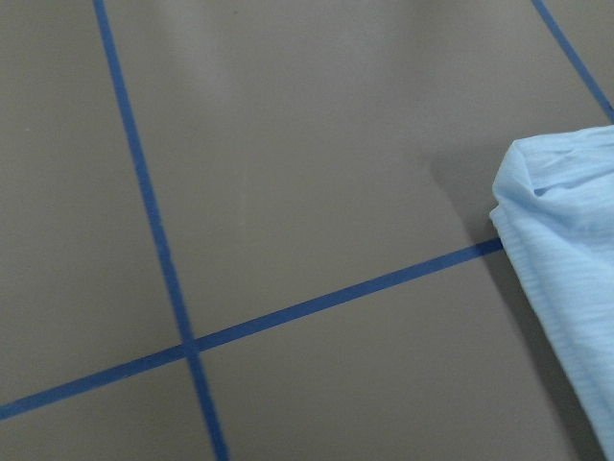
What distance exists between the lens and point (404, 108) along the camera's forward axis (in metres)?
0.389

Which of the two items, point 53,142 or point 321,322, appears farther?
point 53,142

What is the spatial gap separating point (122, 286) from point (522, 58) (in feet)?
1.304

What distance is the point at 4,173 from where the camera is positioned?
0.371m

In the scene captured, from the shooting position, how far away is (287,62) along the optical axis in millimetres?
404

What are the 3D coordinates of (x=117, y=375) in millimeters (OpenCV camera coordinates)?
(-136, 102, 320)

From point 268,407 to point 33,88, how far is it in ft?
1.122

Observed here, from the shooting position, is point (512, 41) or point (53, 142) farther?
point (512, 41)

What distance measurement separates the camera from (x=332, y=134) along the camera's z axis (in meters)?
0.381

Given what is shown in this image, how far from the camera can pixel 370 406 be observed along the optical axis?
0.311 metres

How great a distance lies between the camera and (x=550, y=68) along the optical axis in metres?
0.402

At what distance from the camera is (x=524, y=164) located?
35.3cm

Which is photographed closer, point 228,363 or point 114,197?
point 228,363

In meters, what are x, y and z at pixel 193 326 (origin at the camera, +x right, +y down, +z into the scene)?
(-0.084, 0.069, 0.330)

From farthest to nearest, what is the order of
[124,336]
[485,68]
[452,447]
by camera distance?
[485,68], [124,336], [452,447]

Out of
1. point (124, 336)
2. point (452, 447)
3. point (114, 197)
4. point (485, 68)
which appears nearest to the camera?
point (452, 447)

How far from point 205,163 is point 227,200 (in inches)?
1.52

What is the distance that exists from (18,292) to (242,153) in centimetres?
20.3

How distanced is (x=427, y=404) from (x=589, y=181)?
22.3 centimetres

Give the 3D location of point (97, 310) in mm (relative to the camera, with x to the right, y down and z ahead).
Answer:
(-157, 58, 334)

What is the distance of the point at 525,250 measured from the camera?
34.4 centimetres

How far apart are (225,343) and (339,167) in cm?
16.6

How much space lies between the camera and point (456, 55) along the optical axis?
0.407 meters
